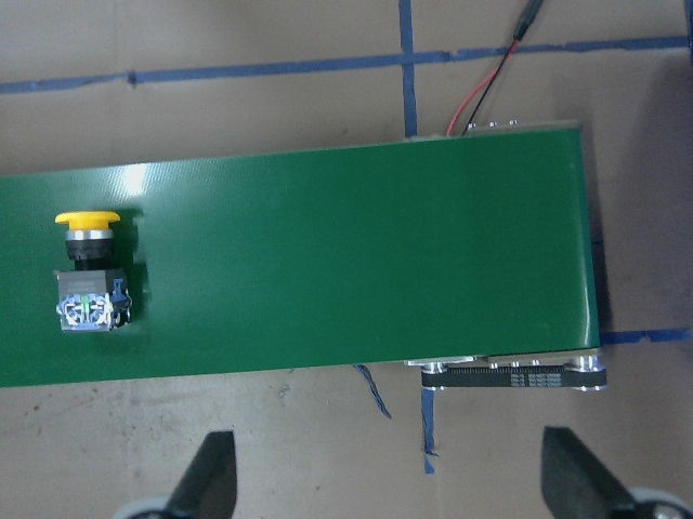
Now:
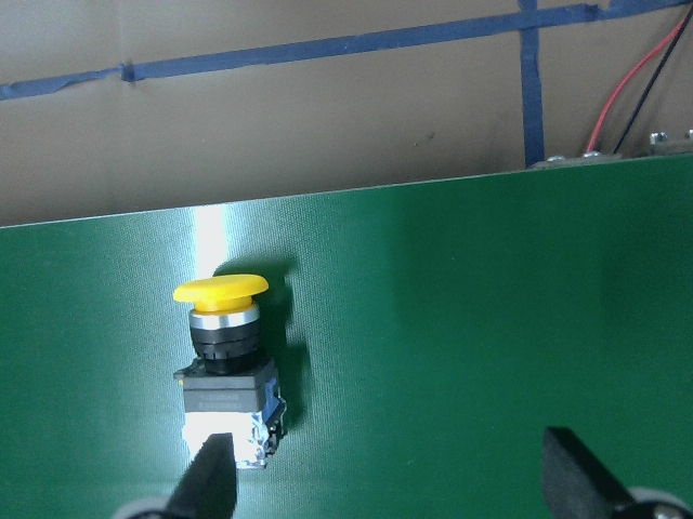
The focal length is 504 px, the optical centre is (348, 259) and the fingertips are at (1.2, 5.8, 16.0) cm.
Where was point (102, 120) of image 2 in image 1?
[109, 109]
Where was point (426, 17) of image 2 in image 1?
[342, 53]
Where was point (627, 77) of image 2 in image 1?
[468, 97]
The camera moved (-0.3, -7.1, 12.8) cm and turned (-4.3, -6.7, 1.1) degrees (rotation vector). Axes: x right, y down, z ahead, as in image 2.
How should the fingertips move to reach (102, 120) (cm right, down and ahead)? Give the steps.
Same point in image 1: (109, 109)
Lens distortion: small
With the camera's turn undone = (109, 109) rotated by (4.3, 6.7, -1.1) degrees = (170, 79)
Shift in x = 170 - 102 = 68 px
Pixels from centre = 170 - 348 = -178 px
Depth = (focal length · move right - pixels from centre · move ahead) / shift = (504 · (-0.3) - (-178) · 12.8) / 68 = (-151.2 - (-2278.4)) / 68 = 2127.2 / 68 = 31.3 cm
Right of the camera = (x - centre x) · depth / focal length = (102 - 348) · 31.3 / 504 = -15.3 cm
Down from the camera = (y - centre y) · depth / focal length = (120 - 259) · 31.3 / 504 = -8.6 cm
Offset = (right, down, depth) - fingertips = (-15.3, -8.6, 31.3) - (1.2, 5.8, 16.0) = (-16.5, -14.4, 15.3) cm
Would closing now pinch that exact spot? no
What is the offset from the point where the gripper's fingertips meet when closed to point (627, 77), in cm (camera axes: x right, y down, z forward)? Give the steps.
Same point in image 1: (468, 97)
Lens distortion: small
With the camera's turn undone = (468, 97) rotated by (4.3, 6.7, -1.1) degrees = (533, 44)
Shift in x = 533 - 627 = -94 px
Pixels from centre = 533 - 348 = 185 px
Depth = (focal length · move right - pixels from centre · move ahead) / shift = (504 · (-0.3) - 185 · 12.8) / (-94) = (-151.2 - 2368) / (-94) = -2519.2 / (-94) = 26.8 cm
Right of the camera = (x - centre x) · depth / focal length = (627 - 348) · 26.8 / 504 = 14.8 cm
Down from the camera = (y - centre y) · depth / focal length = (77 - 259) · 26.8 / 504 = -9.7 cm
Offset = (right, down, depth) - fingertips = (14.8, -9.7, 26.8) - (1.2, 5.8, 16.0) = (13.6, -15.5, 10.8) cm
Would closing now pinch that exact spot? no
